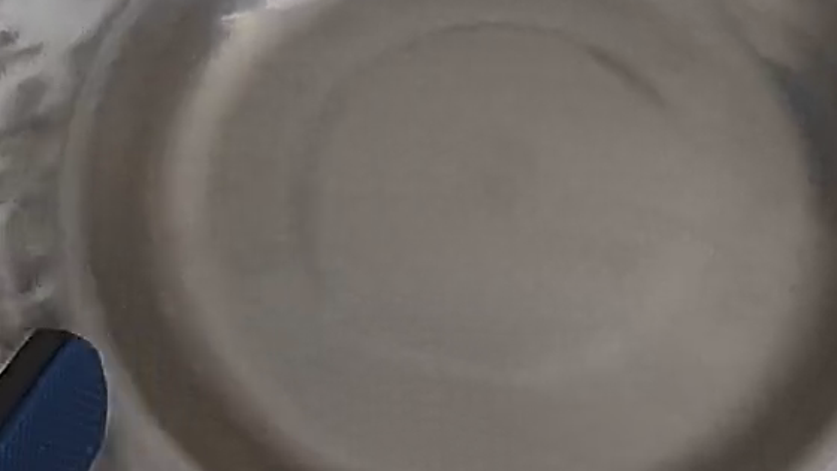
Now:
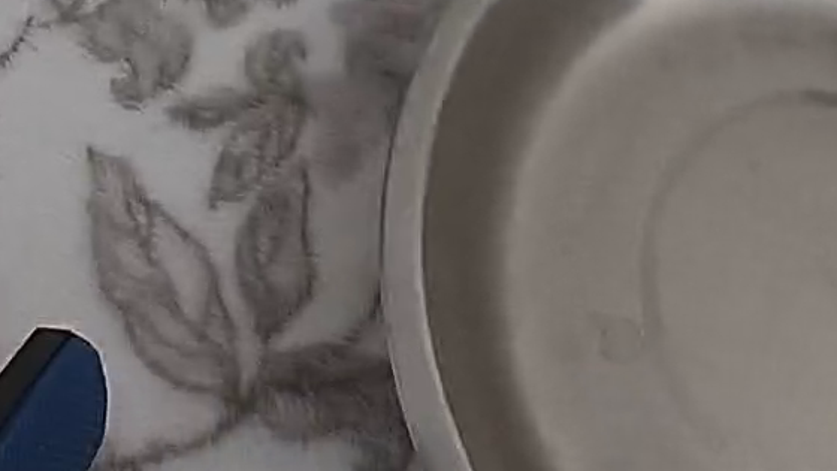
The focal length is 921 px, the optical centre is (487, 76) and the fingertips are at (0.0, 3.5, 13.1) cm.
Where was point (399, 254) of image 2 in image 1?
[68, 243]
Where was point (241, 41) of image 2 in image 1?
[2, 91]
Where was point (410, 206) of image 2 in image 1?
[70, 206]
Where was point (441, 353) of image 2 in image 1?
[113, 315]
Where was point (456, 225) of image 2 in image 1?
[121, 210]
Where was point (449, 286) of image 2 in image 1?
[119, 260]
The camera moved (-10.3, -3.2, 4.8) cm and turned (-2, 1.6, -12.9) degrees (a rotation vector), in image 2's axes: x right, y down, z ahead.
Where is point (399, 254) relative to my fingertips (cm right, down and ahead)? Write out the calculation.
Match in image 1: (68, 243)
Lens distortion: too large to triangulate
Estimated depth ≈ 16.7 cm
Right of the camera = (x - centre x) × depth / focal length = (399 - 487) × 16.7 / 921 = -1.6 cm
Down from the camera = (y - centre y) × depth / focal length = (254 - 76) × 16.7 / 921 = 3.2 cm
From the fingertips = (right, down, depth) - fingertips = (-1.6, 3.2, 16.7) - (0.0, 3.5, 13.1) = (-1.6, -0.3, 3.6) cm
If I closed now, would that point be between the fingertips? no
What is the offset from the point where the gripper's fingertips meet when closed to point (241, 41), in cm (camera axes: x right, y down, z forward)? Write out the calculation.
Match in image 1: (2, 91)
Lens distortion: too large to triangulate
Estimated depth ≈ 22.2 cm
Right of the camera ≈ -6.1 cm
Down from the camera ≈ -0.9 cm
From the fingertips = (right, down, depth) - fingertips = (-6.1, -0.9, 22.2) - (0.0, 3.5, 13.1) = (-6.1, -4.4, 9.1) cm
If I closed now, would that point be between the fingertips? no
